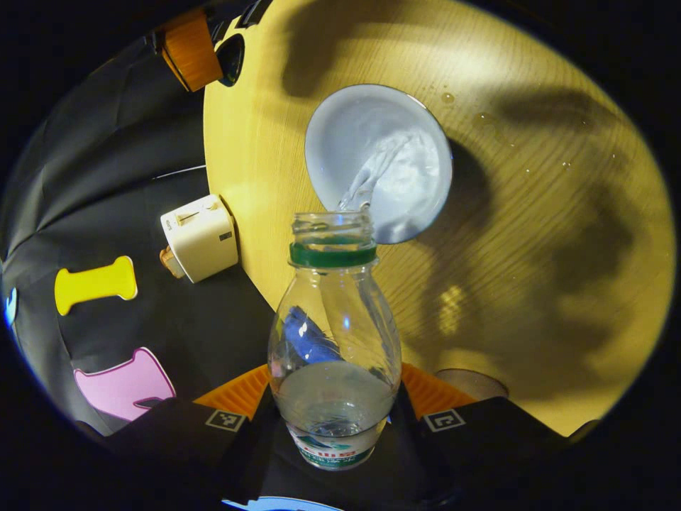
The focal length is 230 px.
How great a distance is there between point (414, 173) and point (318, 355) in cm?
8.6

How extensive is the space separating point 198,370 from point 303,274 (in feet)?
1.50

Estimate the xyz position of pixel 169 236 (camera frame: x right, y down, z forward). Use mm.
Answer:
(-362, -47, 381)

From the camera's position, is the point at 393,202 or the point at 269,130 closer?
the point at 393,202

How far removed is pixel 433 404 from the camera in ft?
0.24

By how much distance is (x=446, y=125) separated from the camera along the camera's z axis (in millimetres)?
89

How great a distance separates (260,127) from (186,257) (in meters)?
0.38

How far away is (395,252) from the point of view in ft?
0.55

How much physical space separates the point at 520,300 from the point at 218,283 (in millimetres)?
604

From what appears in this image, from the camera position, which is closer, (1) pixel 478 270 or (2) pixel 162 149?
(1) pixel 478 270

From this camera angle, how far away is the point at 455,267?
13.3 centimetres

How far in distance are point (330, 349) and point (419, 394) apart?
0.180 feet

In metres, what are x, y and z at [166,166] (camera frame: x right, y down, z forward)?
(-0.553, -0.328, 0.511)

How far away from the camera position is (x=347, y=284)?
8.2 centimetres

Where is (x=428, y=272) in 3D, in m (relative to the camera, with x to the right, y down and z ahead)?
(0.063, 0.013, 0.152)

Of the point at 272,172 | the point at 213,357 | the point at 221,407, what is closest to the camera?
the point at 221,407

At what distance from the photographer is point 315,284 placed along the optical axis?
0.269ft

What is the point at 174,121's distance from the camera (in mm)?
481

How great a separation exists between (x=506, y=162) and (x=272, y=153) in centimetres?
22.7

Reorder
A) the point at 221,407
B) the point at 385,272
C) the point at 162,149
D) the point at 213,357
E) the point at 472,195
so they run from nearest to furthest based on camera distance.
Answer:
the point at 221,407 < the point at 472,195 < the point at 385,272 < the point at 213,357 < the point at 162,149

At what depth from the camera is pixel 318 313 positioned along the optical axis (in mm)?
80

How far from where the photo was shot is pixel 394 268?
0.18 meters

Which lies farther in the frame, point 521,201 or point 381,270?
point 381,270
